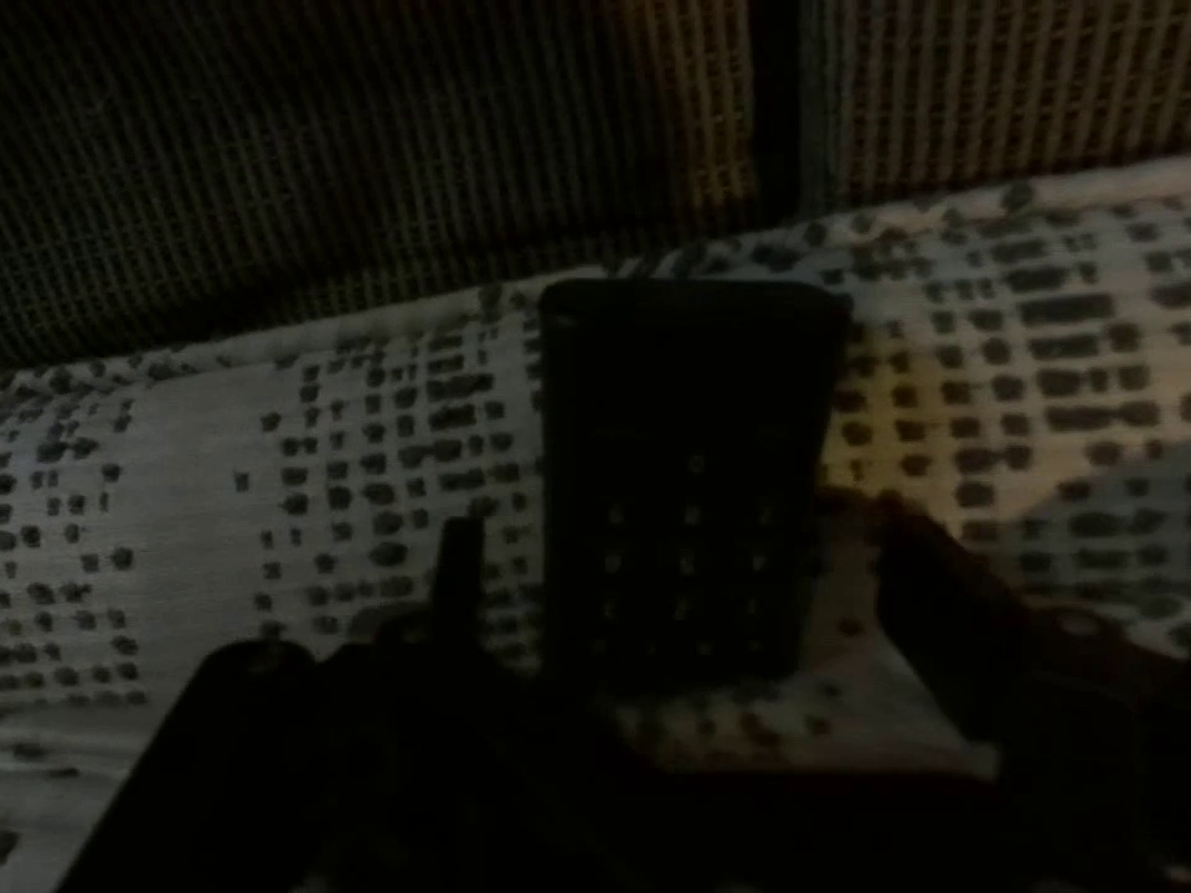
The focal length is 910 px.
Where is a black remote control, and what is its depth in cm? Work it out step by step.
Position in the image: (690, 409)
Endpoints: (545, 488), (814, 488)
Size in pixels = 814 - 545 = 269 px
True size ≈ 4.7 cm
Distance from the camera = focal length × true size / size in pixels = 910 × 4.7 / 269 = 15.9 cm
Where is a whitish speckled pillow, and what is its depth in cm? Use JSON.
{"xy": [194, 496], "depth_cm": 19.3}
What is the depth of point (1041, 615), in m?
0.123
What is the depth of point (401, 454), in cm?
18.6
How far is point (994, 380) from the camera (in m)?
0.162
